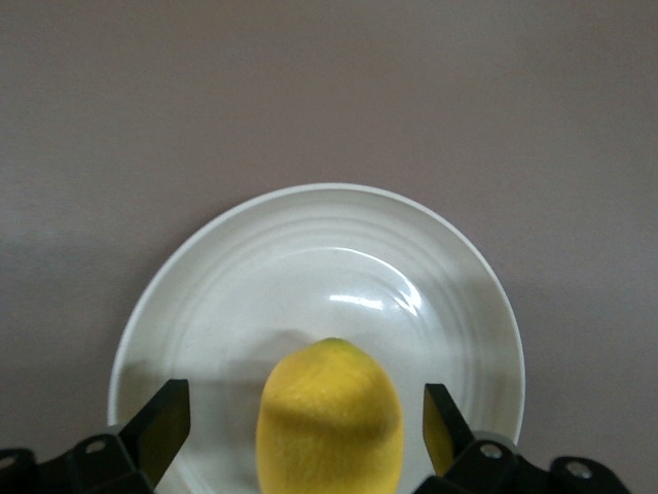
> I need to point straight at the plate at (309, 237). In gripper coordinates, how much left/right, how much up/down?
Left: 0.1 centimeters, up: 6.6 centimeters.
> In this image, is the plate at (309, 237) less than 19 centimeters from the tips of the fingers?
Yes.
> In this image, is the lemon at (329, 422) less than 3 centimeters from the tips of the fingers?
Yes.
